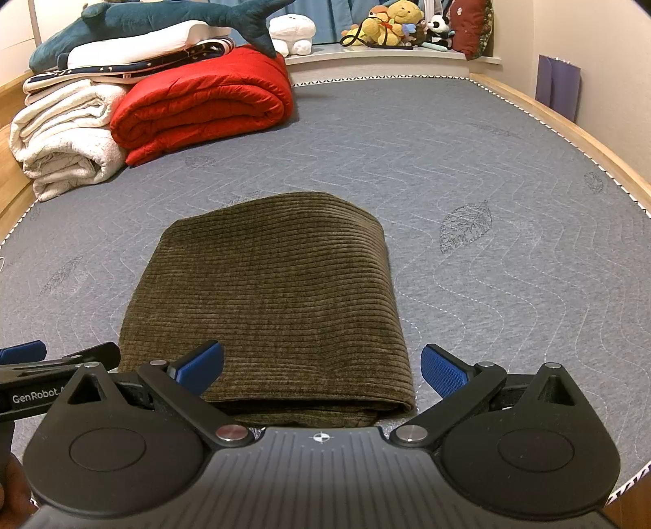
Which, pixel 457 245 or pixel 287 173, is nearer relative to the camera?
pixel 457 245

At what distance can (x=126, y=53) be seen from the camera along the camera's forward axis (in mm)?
637

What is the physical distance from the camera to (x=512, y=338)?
0.266m

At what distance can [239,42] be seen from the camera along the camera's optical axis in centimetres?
80.3

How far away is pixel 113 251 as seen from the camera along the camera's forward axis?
1.553 ft

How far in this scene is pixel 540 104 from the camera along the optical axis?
27.61 inches

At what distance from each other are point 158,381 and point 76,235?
2.420 ft

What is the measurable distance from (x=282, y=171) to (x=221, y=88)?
0.367 metres

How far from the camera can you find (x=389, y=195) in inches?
18.28

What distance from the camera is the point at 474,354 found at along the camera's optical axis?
0.263 meters

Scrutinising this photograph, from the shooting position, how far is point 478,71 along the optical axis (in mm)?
1074

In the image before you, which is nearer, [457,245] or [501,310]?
[501,310]

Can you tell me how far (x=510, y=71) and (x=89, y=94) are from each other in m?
1.772

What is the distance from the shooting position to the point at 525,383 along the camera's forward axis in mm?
75

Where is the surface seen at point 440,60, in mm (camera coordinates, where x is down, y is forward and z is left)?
(-983, 1072, -536)

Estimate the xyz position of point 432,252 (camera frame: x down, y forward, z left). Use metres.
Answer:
(-0.029, 0.365, -0.136)

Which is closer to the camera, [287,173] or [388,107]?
[287,173]

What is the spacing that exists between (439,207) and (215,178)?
45.2 centimetres

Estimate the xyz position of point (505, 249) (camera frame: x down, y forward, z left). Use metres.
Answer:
(-0.035, 0.352, -0.242)

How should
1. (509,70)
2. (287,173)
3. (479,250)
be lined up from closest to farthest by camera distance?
(479,250) < (287,173) < (509,70)

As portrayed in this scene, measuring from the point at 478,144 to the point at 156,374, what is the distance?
720 mm

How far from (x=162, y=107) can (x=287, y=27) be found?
0.753 metres

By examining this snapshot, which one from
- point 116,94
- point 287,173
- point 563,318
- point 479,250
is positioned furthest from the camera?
point 116,94
